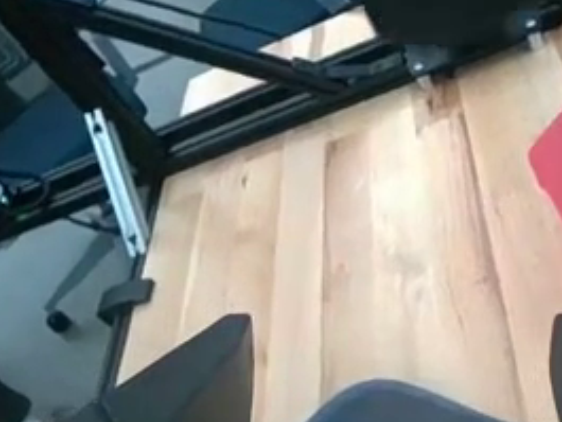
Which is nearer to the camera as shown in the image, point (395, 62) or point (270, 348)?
point (270, 348)

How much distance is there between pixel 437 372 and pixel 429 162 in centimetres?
20.4

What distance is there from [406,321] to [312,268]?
0.359 ft

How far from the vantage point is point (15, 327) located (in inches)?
90.66

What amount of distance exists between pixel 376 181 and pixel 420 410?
0.239 m

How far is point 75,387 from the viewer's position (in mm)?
1970

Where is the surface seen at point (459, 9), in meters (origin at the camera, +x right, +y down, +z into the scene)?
(0.052, -0.058, 0.195)

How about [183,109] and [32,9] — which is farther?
[183,109]

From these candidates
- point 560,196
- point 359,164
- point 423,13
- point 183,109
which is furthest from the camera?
point 183,109

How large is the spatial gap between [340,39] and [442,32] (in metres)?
0.602

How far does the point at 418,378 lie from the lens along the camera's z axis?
1.491 ft

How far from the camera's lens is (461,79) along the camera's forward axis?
0.638m

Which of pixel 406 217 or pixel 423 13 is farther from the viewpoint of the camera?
pixel 406 217

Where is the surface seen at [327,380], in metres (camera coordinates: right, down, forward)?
(0.034, 0.122, 0.491)

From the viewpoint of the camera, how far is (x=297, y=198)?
0.641 meters

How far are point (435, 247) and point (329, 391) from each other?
136 millimetres

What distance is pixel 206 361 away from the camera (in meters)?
0.085

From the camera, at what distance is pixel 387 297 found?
0.513m

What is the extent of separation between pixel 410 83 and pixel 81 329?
1684 millimetres

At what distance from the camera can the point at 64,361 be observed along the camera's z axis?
6.763 ft

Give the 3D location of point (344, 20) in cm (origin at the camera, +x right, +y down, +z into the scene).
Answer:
(7.6, -22.3, 80.7)

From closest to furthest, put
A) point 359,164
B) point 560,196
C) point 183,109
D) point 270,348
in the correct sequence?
point 560,196 → point 270,348 → point 359,164 → point 183,109

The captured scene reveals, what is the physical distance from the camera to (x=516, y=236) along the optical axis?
489 mm
